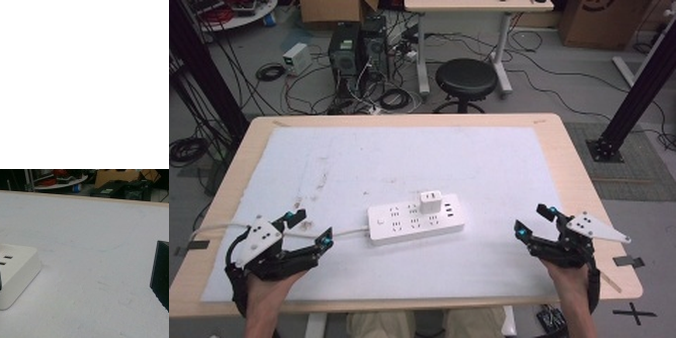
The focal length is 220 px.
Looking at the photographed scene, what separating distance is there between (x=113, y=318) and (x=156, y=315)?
0.130 ft

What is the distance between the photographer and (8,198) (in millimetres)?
587

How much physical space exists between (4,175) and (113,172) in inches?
53.60

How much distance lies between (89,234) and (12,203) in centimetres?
27.5

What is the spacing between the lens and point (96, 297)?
0.776ft

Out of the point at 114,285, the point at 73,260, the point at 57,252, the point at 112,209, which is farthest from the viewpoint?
the point at 112,209

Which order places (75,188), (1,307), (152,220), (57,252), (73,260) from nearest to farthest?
(1,307), (73,260), (57,252), (152,220), (75,188)

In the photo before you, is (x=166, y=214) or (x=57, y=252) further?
(x=166, y=214)

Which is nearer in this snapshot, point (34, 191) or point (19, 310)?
point (19, 310)

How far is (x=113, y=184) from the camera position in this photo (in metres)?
1.87

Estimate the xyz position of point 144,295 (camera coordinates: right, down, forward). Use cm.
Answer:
(6.2, 4.4, 23.7)

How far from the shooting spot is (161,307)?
221 mm

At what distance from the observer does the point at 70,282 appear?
0.26 m

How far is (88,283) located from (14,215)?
0.965 feet

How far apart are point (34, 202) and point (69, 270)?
30.9 cm

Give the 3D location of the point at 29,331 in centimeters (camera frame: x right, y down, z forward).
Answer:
(-5.1, 7.3, 19.8)

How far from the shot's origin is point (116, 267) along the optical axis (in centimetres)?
28.2

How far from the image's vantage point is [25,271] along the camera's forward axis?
248mm

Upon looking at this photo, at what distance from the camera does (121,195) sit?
1787mm

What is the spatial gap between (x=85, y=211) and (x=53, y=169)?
3.08m

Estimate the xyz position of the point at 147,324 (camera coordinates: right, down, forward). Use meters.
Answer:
(0.056, 0.064, 0.203)

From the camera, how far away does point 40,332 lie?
0.20 meters

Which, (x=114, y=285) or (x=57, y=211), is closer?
(x=114, y=285)
